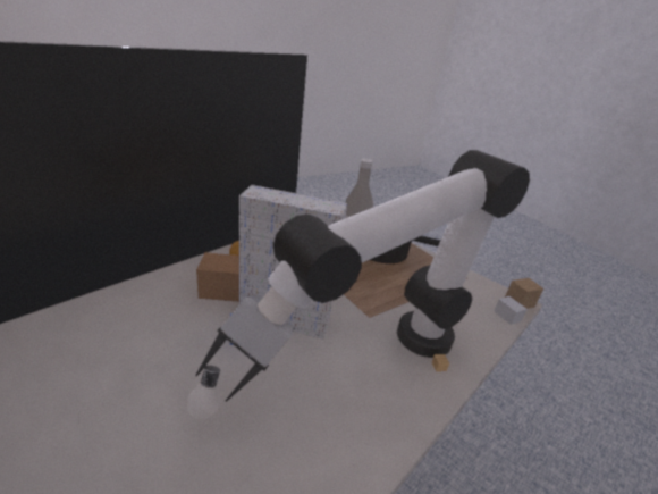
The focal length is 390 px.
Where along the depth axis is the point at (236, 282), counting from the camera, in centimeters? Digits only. 88.9
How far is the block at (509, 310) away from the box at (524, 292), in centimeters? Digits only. 7.6
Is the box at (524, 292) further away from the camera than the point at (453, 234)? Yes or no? Yes
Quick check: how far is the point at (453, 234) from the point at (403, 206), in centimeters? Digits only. 18.4
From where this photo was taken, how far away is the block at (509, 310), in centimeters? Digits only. 96.8
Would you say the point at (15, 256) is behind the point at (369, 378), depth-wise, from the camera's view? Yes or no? Yes
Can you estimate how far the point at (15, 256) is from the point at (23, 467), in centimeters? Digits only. 61.5
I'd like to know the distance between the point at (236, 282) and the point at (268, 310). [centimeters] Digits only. 35.1
